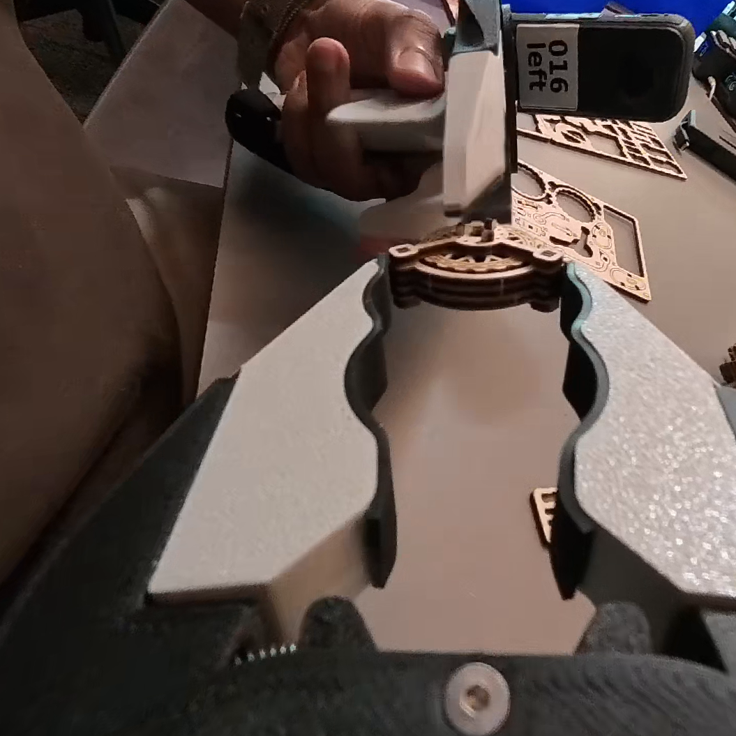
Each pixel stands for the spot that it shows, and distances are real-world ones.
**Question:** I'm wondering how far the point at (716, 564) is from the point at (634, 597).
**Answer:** I'd say 1.1 cm.

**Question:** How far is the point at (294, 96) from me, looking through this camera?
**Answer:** Depth: 23.0 cm.

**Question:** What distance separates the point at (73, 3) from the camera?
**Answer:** Maybe 121.6 cm.

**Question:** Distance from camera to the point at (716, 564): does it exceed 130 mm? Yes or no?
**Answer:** no

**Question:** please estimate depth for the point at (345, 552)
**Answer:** Depth: 7.3 cm.

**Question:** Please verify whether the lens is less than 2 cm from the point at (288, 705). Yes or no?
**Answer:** no

